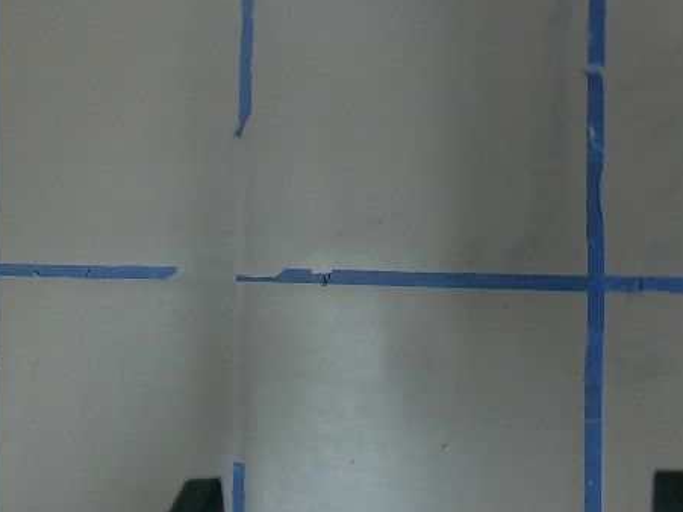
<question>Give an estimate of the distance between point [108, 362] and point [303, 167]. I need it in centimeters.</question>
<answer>22.3 cm</answer>
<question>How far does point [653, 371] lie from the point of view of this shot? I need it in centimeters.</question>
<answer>41.4 cm</answer>
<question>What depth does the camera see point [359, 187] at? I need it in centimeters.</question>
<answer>48.1 cm</answer>
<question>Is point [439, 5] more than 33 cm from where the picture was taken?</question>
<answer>yes</answer>
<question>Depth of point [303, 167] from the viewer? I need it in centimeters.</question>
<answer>49.6 cm</answer>
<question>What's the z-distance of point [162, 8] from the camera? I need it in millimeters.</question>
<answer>537 mm</answer>
